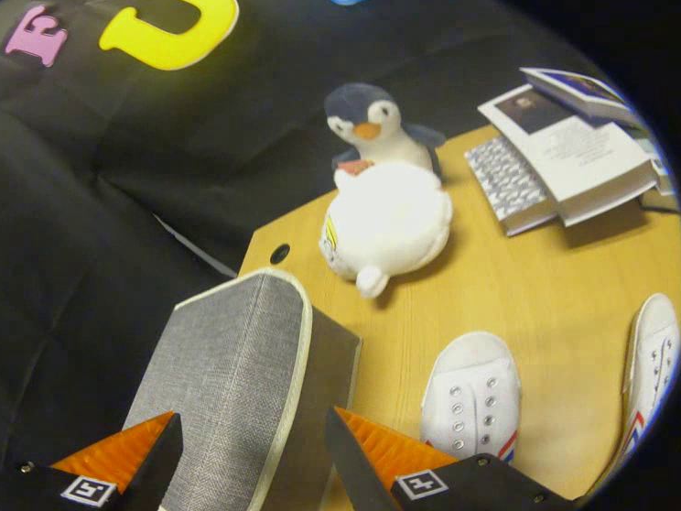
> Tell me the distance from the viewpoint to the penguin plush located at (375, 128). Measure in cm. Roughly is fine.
36 centimeters
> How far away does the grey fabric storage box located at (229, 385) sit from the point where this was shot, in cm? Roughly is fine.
18 centimeters
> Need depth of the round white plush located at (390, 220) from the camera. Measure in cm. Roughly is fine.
33 centimeters
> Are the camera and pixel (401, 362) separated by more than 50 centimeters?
No
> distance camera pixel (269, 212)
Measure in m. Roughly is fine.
0.82 meters
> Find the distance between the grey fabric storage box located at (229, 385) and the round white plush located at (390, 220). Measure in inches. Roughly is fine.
10 inches
